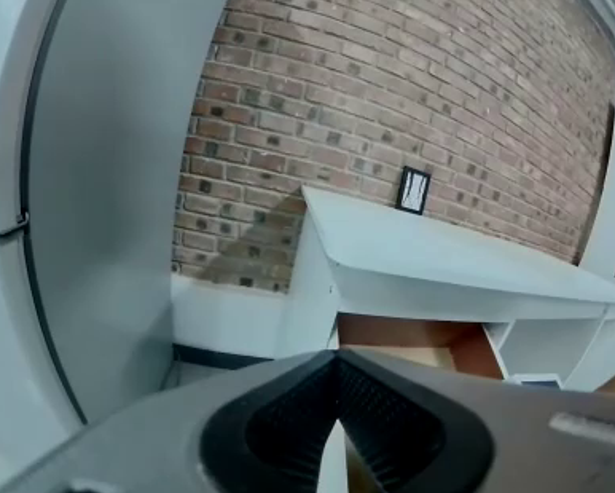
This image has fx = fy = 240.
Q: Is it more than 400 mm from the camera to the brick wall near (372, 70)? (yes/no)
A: yes
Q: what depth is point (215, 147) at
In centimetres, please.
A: around 68.6 cm
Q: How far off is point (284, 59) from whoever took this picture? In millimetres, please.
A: around 616 mm
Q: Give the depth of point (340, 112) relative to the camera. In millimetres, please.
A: around 684 mm
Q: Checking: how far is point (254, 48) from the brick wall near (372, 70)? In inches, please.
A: around 14.8 in
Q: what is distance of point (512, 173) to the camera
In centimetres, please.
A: around 80.3 cm
